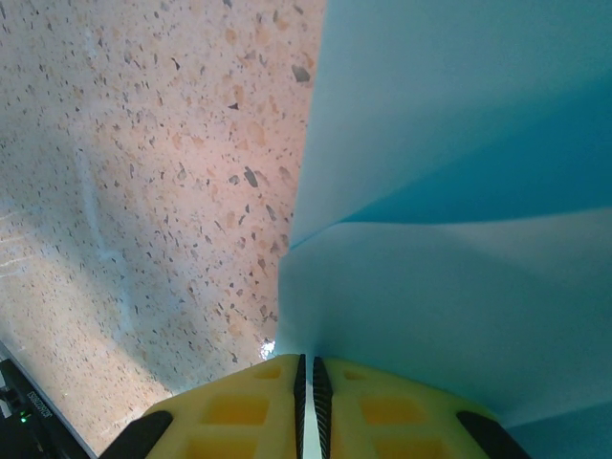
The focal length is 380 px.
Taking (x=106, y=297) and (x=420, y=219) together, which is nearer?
(x=420, y=219)

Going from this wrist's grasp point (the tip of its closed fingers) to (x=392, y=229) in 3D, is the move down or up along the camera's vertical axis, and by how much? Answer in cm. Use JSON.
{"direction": "up", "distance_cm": 3.5}

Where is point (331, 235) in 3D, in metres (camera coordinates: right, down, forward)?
(0.005, 0.000, 0.076)

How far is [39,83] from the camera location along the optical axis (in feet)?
0.465

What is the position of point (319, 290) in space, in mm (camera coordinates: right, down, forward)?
(3, 13, 83)

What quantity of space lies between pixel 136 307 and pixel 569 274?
148 mm

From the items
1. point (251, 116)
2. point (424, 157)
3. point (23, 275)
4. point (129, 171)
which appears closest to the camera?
point (424, 157)

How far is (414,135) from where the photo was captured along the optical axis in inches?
2.33

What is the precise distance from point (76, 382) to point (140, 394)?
109mm

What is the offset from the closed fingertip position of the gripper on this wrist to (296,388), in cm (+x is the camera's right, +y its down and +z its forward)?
(-0.4, -0.3, -1.7)

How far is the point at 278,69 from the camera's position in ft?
0.239

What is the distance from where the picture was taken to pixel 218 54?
8.1 centimetres

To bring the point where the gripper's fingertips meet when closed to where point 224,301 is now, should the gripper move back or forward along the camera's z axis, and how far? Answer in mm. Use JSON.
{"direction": "forward", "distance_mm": 18}

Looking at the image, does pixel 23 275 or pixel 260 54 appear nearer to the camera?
pixel 260 54

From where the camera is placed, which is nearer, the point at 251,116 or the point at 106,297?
the point at 251,116

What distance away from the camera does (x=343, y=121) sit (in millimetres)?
67

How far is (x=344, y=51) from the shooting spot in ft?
0.206

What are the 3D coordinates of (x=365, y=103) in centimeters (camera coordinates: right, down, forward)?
(1.0, -2.2, 6.3)

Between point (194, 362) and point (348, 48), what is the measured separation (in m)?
0.117

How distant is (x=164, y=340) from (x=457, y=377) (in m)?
0.114

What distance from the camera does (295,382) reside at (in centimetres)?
7.5

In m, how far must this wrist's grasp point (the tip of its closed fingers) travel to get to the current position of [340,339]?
0.016

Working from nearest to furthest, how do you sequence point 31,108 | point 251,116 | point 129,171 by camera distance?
1. point 251,116
2. point 129,171
3. point 31,108

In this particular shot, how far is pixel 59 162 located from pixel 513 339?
17.1 cm

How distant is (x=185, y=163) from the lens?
0.330 ft

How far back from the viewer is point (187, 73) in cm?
8.9

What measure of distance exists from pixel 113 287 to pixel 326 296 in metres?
0.118
